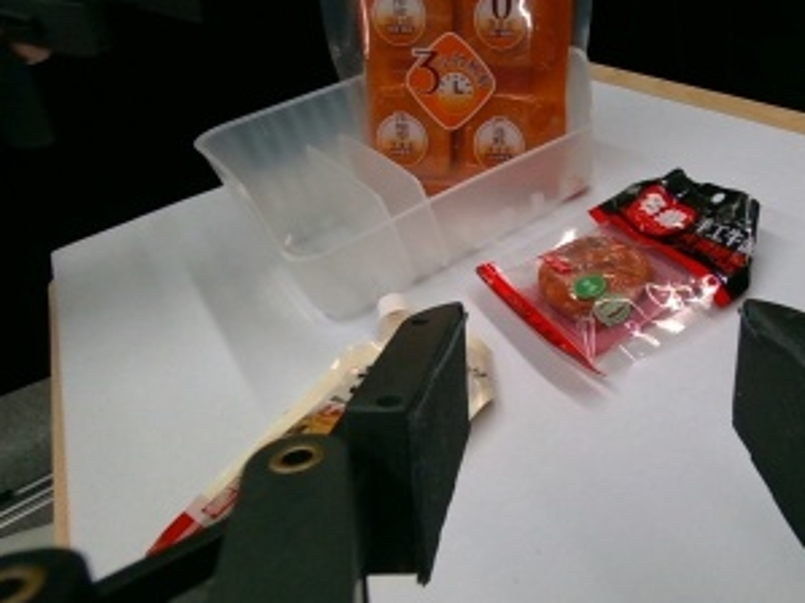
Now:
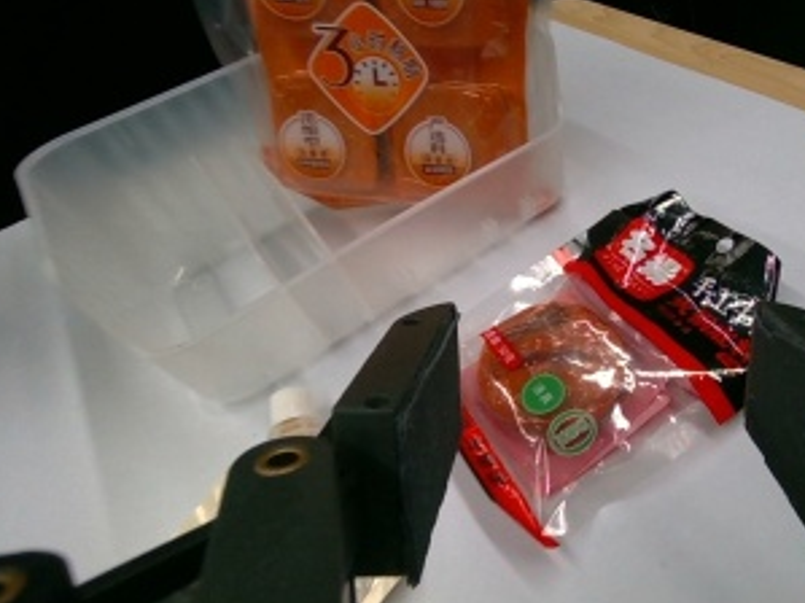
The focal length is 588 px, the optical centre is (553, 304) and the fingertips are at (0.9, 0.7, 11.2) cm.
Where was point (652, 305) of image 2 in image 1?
[666, 238]
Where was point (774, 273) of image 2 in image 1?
[754, 209]
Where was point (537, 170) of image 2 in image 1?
[572, 159]
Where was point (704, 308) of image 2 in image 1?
[705, 238]
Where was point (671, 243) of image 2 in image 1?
[679, 201]
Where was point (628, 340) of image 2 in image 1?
[650, 257]
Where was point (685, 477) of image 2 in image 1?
[698, 341]
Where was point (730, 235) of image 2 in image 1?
[722, 191]
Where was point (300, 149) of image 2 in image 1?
[392, 141]
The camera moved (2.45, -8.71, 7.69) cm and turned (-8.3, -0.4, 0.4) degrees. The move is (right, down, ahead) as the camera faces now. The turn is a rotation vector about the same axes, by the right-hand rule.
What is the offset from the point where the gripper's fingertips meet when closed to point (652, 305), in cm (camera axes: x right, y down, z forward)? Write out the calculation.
Same point in image 1: (666, 238)
Lens distortion: small
Without the rotation = (666, 238) rotated by (8.3, 0.4, -0.4) degrees = (673, 149)
Shift in y = 149 − 305 = -156 px
Pixels from centre = 149 − 304 = -155 px
Depth = (focal length × move down − pixels from centre × move ahead) ÷ shift = (588 × (-8.71) − (-155) × 7.69) ÷ (-156) = (-5121.48 − (-1191.95)) ÷ (-156) = -3929.53 ÷ (-156) = 25.2 cm
Right of the camera = (x − centre x) × depth ÷ focal length = (652 − 553) × 25.2 ÷ 588 = 4.2 cm
Down from the camera = (y − centre y) × depth ÷ focal length = (305 − 304) × 25.2 ÷ 588 = 0.0 cm
Offset = (right, down, depth) − fingertips = (4.2, 0.0, 25.2) − (0.9, 0.7, 11.2) = (3.3, -0.7, 14.0) cm
Is that point where the fingertips would close? no
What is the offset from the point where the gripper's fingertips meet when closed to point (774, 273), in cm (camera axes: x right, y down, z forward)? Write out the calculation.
Same point in image 1: (754, 209)
Lens distortion: small
Without the rotation = (754, 209) rotated by (8.3, 0.4, -0.4) degrees = (765, 117)
Shift in y = 117 − 273 = -156 px
Pixels from centre = 117 − 304 = -187 px
Depth = (focal length × move down − pixels from centre × move ahead) ÷ shift = (588 × (-8.71) − (-187) × 7.69) ÷ (-156) = (-5121.48 − (-1438.03)) ÷ (-156) = -3683.45 ÷ (-156) = 23.6 cm
Right of the camera = (x − centre x) × depth ÷ focal length = (774 − 553) × 23.6 ÷ 588 = 8.9 cm
Down from the camera = (y − centre y) × depth ÷ focal length = (273 − 304) × 23.6 ÷ 588 = -1.2 cm
Offset = (right, down, depth) − fingertips = (8.9, -1.2, 23.6) − (0.9, 0.7, 11.2) = (8.0, -1.9, 12.4) cm
Is that point where the fingertips would close? no
